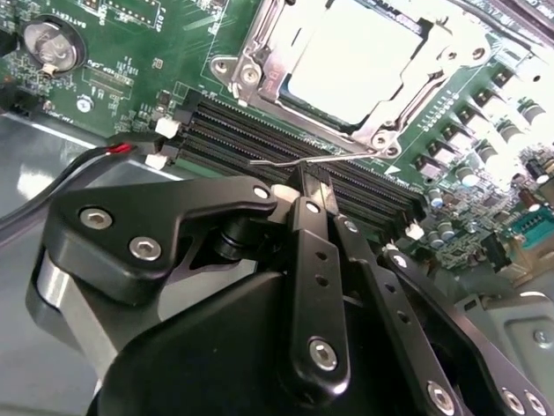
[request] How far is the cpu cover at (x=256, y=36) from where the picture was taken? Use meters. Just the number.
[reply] 0.135
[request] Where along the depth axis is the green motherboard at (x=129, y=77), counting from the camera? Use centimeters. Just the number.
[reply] 15.4
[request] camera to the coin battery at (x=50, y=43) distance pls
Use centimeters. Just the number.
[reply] 13.9
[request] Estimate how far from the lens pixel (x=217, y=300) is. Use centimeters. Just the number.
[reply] 7.5
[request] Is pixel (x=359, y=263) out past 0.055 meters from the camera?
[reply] yes
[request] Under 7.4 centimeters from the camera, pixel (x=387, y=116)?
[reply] no
